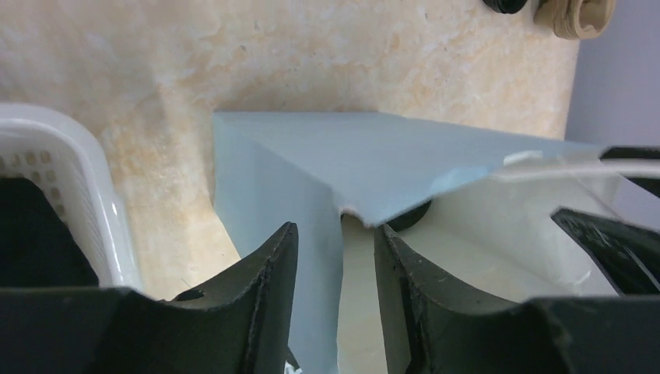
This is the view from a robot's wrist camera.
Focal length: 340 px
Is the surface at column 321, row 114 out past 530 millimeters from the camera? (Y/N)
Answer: N
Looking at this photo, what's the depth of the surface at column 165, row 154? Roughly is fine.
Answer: 325 millimeters
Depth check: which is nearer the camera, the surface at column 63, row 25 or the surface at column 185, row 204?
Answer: the surface at column 63, row 25
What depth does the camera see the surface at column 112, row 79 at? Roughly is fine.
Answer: 286 millimeters
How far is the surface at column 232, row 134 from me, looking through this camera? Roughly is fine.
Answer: 274 millimeters
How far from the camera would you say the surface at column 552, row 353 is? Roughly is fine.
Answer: 31 millimeters
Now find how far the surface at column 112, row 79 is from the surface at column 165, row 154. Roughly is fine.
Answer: 77 millimeters
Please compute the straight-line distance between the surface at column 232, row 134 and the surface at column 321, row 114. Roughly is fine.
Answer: 132 millimeters
